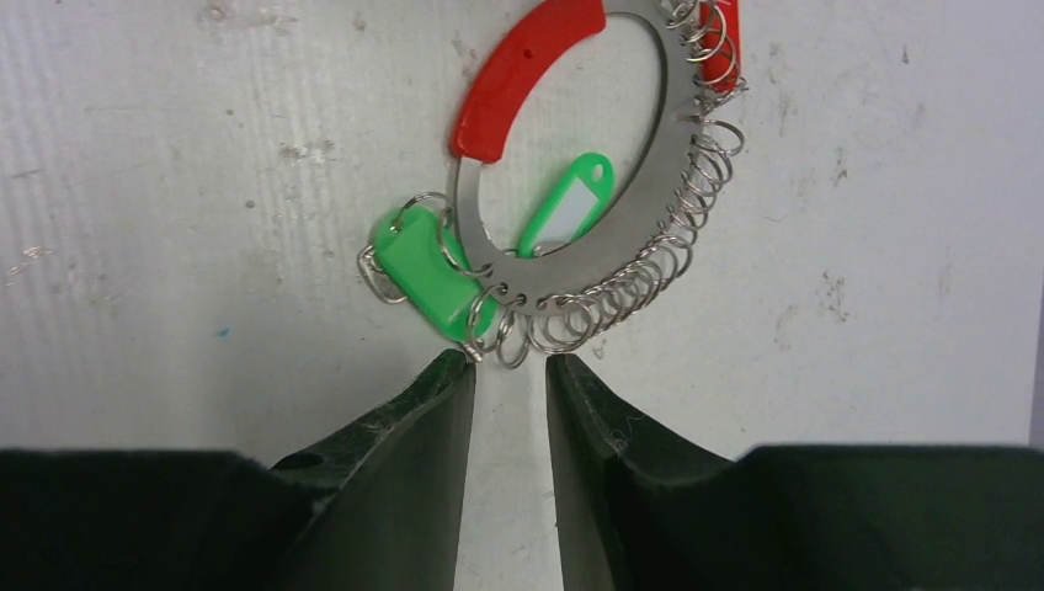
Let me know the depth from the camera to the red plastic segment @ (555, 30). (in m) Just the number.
0.178
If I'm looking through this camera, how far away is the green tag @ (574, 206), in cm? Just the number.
18.7
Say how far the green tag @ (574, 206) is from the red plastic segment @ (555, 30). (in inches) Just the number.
2.3
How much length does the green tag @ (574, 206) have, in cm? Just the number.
3.9
